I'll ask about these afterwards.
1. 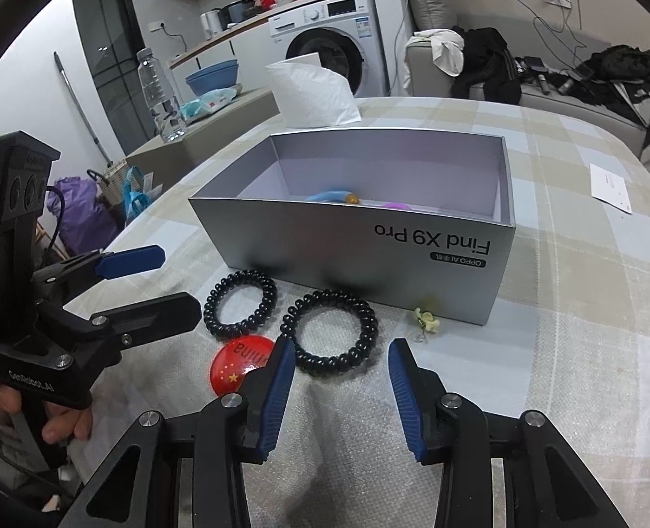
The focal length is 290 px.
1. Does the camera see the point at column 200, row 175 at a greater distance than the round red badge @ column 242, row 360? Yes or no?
Yes
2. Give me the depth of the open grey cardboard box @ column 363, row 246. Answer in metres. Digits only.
0.128
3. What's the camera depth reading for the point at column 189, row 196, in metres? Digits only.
0.342
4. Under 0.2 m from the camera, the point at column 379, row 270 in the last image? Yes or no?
Yes
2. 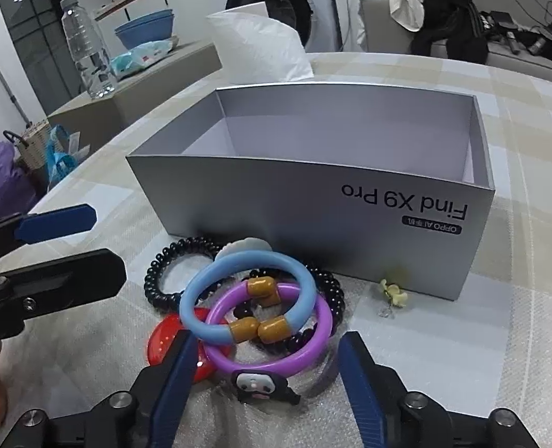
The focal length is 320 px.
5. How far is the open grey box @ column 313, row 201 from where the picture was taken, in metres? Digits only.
0.130
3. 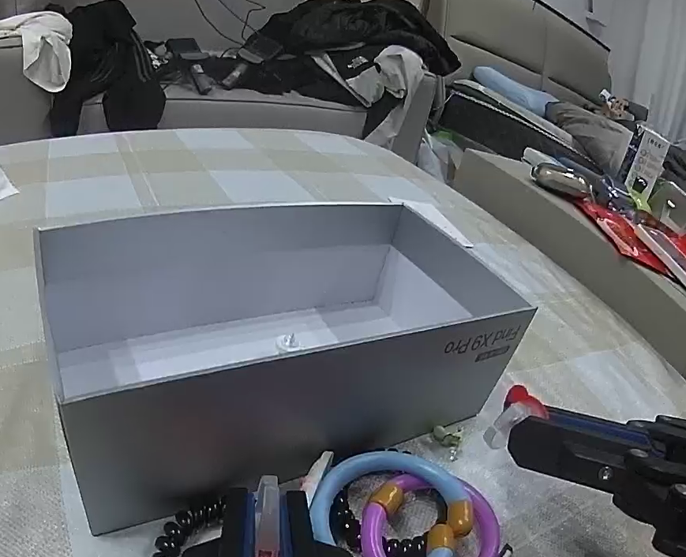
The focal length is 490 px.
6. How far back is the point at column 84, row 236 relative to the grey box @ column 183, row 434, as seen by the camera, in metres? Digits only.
0.049
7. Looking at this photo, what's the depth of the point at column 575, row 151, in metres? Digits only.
1.701
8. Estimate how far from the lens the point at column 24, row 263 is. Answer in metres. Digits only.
0.245
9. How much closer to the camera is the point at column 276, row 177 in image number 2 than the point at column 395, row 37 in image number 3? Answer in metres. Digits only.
1.328
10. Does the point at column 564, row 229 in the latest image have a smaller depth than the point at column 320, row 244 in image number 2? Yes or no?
No
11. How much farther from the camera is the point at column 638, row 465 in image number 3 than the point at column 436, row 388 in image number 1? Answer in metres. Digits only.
0.048
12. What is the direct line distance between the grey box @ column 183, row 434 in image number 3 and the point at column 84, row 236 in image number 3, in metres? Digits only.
0.096
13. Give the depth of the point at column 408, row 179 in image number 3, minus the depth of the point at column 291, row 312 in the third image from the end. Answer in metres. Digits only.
0.385
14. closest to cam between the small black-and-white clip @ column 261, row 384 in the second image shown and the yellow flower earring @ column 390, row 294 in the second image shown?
small black-and-white clip
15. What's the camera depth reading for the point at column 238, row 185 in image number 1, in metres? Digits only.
0.204
